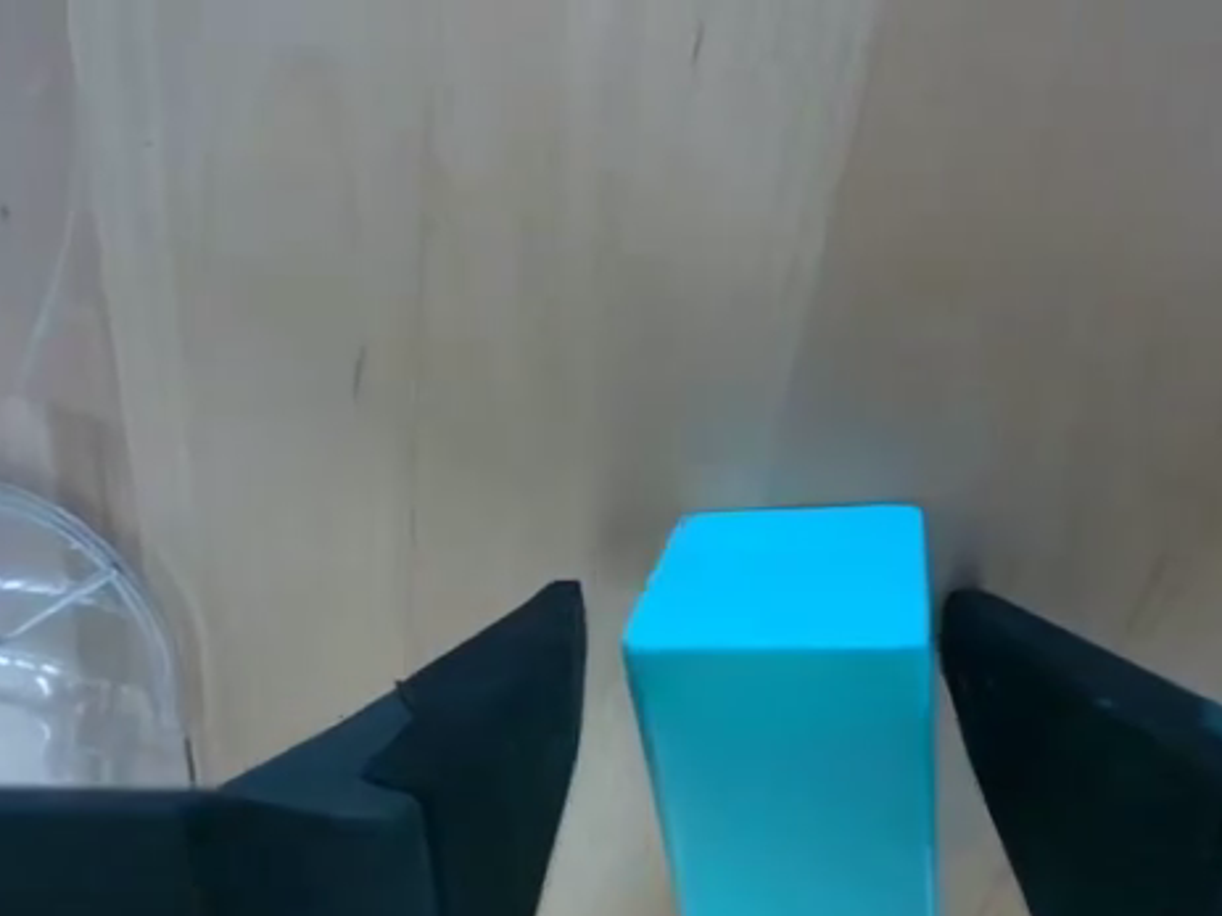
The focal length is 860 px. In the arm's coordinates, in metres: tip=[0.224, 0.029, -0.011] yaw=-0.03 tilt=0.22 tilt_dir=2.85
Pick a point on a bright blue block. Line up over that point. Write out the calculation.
Bright blue block: pixel (779, 714)
Spot straight below the gripper: (766, 633)
Offset right in the image ≈ 0.005 m
Offset up in the image ≈ 0.006 m (measured parallel to the ground, though from here the point appears below the landing spot)
Image right, in the arm's axes = (cos(yaw), sin(yaw)) = (cos(-0.03), sin(-0.03)) = (1.000, -0.030)
Image up, in the arm's axes = (-sin(yaw), cos(yaw)) = (0.030, 1.000)
Move = offset right · image right + offset up · image up = 0.005 · (1.000, -0.030) + 0.006 · (0.030, 1.000) = (0.005, 0.006) m
New position = tip + move = (0.224, 0.029) + (0.005, 0.006) = (0.229, 0.035) m
Length of the move = √(0.005² + 0.006²) = 0.008 m
Already lined up (within 0.02 m)? 0.008 < 0.02, so yes
